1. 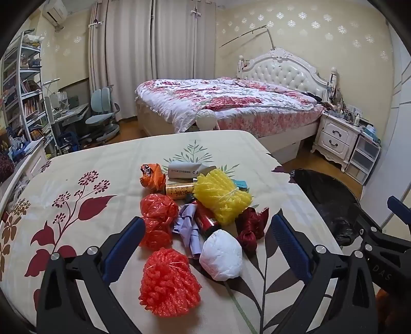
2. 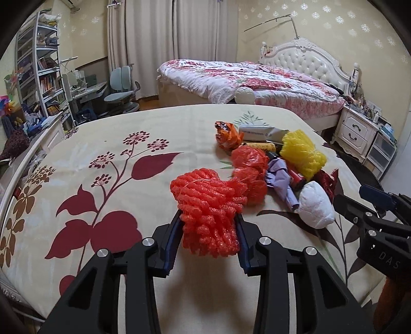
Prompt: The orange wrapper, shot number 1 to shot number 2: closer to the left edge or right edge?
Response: right edge

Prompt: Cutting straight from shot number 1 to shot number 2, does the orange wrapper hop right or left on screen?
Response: right

